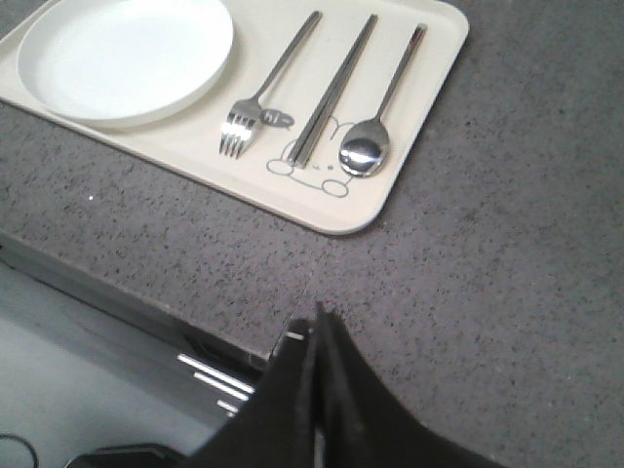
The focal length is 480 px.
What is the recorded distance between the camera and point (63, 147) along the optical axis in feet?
1.268

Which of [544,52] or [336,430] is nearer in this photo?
[336,430]

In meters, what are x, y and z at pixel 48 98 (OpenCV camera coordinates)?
(-0.221, -0.105, 0.411)

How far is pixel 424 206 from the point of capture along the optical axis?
0.348 m

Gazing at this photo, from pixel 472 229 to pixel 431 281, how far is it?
0.168ft

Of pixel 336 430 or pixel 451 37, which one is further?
pixel 451 37

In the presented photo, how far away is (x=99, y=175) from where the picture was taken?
1.217 ft

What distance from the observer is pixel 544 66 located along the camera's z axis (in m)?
0.419

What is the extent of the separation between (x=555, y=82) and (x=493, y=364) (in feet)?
0.839

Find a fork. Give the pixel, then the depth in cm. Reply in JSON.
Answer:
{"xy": [262, 88], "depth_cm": 40.6}

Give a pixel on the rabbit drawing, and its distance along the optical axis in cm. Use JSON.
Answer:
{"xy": [316, 168], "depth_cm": 36.9}

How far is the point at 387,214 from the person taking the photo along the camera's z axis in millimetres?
346

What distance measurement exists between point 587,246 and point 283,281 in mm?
207

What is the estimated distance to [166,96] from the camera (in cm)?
41.0

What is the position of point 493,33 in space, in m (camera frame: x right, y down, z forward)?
(0.170, -0.174, 0.445)

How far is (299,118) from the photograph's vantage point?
39.6 centimetres

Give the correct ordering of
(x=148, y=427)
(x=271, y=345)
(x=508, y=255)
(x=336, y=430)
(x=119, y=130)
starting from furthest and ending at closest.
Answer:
(x=148, y=427) → (x=119, y=130) → (x=508, y=255) → (x=271, y=345) → (x=336, y=430)

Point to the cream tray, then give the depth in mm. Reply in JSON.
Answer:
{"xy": [341, 211], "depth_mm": 347}

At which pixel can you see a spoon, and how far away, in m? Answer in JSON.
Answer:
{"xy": [375, 121], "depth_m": 0.373}

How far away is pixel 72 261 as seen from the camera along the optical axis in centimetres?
33.2

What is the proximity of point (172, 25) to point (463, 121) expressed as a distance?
0.283 m
